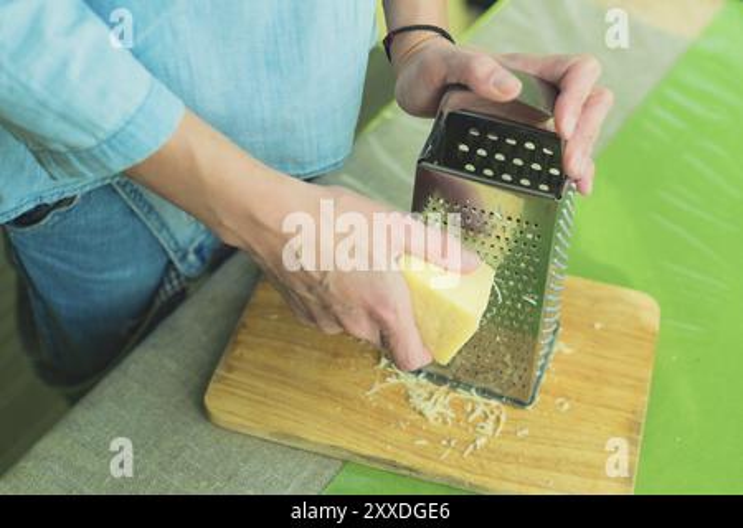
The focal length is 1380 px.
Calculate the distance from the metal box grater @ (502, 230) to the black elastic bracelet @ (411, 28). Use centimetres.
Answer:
21.6
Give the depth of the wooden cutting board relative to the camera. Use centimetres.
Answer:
95.2
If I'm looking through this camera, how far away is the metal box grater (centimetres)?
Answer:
88.6
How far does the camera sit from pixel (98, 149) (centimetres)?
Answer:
82.6
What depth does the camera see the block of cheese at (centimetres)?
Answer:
86.6
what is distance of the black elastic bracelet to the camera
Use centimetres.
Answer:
102.7
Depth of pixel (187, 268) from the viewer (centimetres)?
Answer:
109.7
